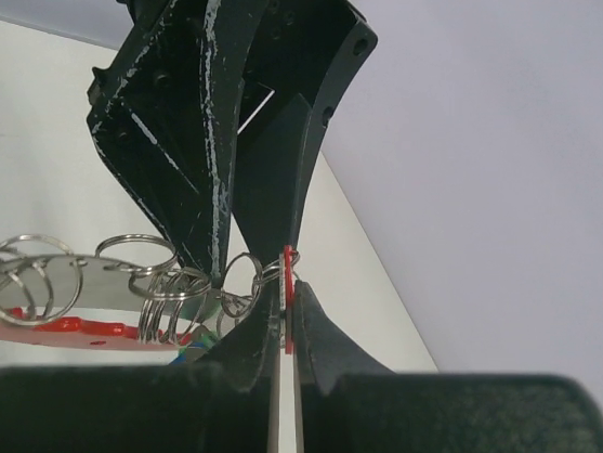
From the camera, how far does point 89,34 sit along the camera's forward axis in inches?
28.55

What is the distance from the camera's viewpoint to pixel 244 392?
42mm

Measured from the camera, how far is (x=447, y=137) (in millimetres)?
749

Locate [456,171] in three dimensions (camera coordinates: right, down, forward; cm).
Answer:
(26.8, -9.4, 74.1)

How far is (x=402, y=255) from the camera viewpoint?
81.8 centimetres

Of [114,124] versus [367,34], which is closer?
[114,124]

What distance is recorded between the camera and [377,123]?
0.843m

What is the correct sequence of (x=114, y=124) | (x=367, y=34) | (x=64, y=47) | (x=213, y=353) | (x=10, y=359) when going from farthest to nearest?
(x=64, y=47) → (x=10, y=359) → (x=367, y=34) → (x=114, y=124) → (x=213, y=353)

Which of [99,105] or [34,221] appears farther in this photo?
[34,221]

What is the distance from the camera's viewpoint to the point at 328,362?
0.079 metres

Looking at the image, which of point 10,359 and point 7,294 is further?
point 10,359

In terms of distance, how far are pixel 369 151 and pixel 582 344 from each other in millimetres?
488

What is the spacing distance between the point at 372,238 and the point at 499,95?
13.31 inches

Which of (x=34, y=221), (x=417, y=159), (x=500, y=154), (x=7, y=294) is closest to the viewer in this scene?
(x=7, y=294)

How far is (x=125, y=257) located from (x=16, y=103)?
24.0cm

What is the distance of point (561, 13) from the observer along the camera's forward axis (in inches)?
24.74

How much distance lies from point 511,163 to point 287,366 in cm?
47.3

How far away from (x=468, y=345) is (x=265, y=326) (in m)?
0.730

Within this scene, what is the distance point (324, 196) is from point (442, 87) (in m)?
0.288

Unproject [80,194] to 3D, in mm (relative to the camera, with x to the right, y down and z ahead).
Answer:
(-268, -39, 506)

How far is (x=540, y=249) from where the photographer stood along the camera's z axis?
25.92 inches

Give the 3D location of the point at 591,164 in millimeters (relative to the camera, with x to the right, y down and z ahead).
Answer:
(414, -89, 610)

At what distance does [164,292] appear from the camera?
5.85 inches
